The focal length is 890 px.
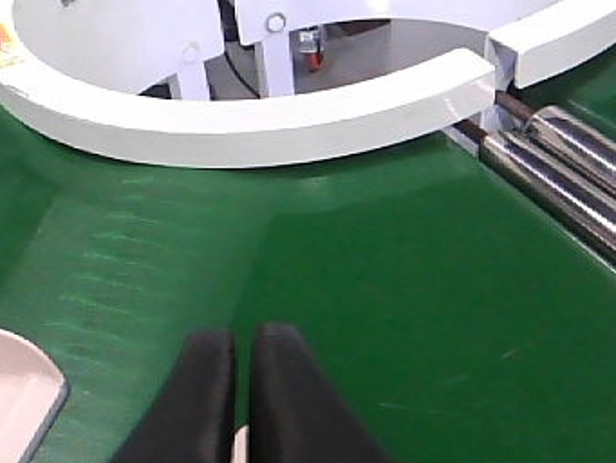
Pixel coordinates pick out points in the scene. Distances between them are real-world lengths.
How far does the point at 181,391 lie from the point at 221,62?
3.471ft

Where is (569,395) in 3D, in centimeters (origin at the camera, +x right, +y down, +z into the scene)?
(12.9, 8.1, 46.6)

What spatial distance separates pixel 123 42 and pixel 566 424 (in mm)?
712

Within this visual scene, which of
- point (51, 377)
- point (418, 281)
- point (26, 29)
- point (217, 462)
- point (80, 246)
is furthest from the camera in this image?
point (26, 29)

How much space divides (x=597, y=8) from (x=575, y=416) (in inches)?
13.70

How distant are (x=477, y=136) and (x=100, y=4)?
50.2 cm

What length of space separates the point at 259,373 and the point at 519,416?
37.4 cm

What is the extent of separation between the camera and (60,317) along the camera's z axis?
0.54 metres

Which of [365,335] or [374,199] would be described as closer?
[365,335]

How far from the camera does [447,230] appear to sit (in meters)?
0.56

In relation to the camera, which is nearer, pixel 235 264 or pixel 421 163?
pixel 235 264

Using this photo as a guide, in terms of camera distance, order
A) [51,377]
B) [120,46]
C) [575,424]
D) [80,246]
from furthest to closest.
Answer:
[120,46] > [80,246] > [51,377] > [575,424]

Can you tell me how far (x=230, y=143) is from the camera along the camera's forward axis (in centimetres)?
61.1

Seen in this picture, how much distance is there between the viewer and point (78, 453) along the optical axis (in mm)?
464

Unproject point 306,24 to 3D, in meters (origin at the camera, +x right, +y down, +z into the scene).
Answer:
(-0.001, -0.271, 1.161)

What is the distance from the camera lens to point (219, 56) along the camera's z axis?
114.1 cm

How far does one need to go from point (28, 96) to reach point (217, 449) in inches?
24.47

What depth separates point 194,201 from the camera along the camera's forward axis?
0.61m

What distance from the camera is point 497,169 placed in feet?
2.02

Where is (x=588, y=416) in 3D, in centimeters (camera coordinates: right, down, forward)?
(13.5, 8.9, 45.6)

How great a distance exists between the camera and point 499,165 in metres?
0.62

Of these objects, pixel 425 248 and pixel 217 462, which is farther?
pixel 425 248

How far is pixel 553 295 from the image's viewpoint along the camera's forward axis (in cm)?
51.8
